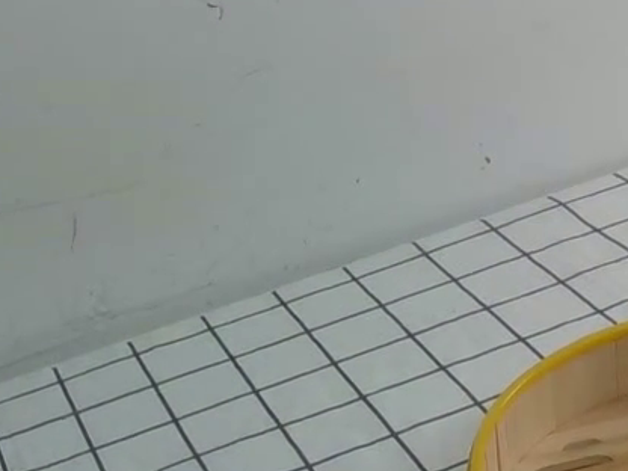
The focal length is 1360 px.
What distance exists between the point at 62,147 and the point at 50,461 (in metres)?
0.178

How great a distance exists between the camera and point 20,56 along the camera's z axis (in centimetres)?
73.5

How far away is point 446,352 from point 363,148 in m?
0.149

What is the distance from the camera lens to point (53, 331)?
0.818 metres

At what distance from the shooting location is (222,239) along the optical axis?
84.0 centimetres

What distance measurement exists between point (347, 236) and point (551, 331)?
0.159m

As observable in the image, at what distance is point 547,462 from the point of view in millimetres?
623

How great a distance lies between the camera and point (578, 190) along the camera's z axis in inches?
36.48

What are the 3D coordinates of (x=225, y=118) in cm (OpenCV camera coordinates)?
(-5.2, -6.8, 80.3)

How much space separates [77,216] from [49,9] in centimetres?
12.5

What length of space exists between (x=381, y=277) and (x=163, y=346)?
0.145 meters

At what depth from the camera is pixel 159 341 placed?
0.839 m

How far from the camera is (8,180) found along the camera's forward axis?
30.03 inches

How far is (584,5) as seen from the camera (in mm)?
874

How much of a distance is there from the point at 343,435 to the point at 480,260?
192 mm

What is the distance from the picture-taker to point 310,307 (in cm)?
84.7

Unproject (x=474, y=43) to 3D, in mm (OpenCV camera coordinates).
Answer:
(96, -116, 853)

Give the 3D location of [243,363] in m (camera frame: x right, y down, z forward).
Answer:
(-0.041, 0.075, 0.802)
